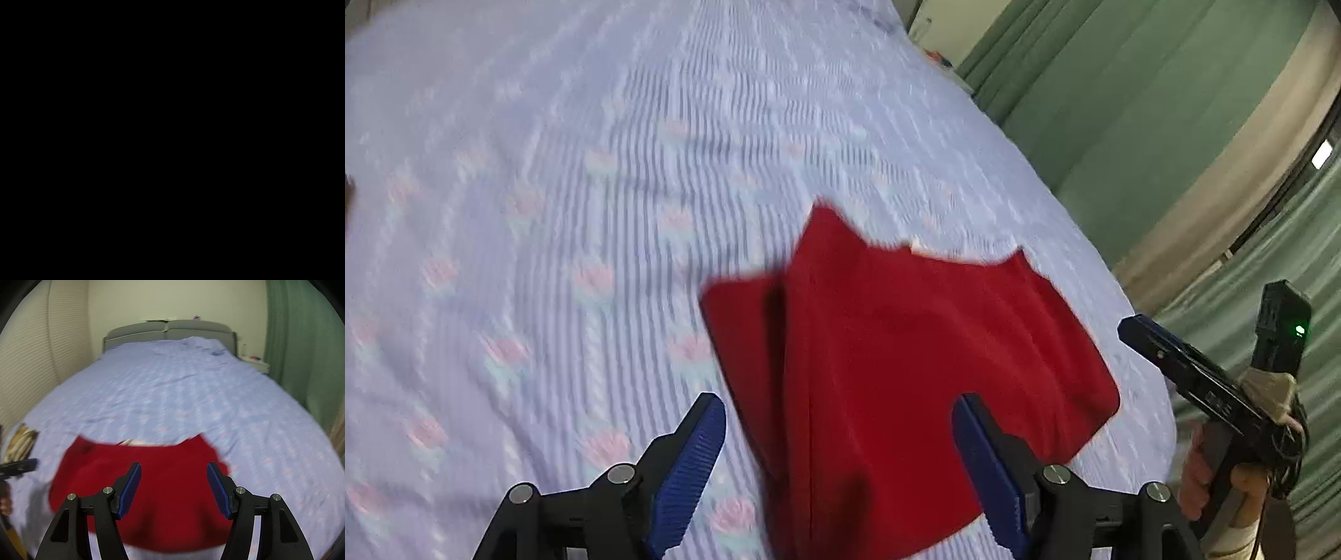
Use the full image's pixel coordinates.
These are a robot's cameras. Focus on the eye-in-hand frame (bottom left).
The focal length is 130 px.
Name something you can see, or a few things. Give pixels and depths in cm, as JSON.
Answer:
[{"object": "white nightstand", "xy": [256, 363], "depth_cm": 149.9}, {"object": "grey headboard", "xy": [168, 332], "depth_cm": 138.7}, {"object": "bed", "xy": [172, 387], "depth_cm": 49.3}]

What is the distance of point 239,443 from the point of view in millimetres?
295

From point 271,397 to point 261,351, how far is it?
185.1 centimetres

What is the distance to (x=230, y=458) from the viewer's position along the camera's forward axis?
0.882ft

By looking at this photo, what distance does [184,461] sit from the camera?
23.9cm

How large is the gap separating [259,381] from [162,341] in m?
1.21

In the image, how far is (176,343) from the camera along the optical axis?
48.18 inches

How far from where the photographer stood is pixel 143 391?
479 mm

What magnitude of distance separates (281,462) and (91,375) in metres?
1.09

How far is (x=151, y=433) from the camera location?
1.074ft

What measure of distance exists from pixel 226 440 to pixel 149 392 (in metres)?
0.31

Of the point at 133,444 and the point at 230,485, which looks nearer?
the point at 230,485

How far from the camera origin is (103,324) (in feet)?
4.63

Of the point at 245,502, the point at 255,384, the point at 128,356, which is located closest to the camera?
the point at 245,502

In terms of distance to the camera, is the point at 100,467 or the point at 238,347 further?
the point at 238,347

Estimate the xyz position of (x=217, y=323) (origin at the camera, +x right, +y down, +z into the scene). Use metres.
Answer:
(0.590, -1.426, 1.325)

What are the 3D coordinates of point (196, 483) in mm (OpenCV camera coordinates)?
(37, 90, 205)

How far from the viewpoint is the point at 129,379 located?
582mm
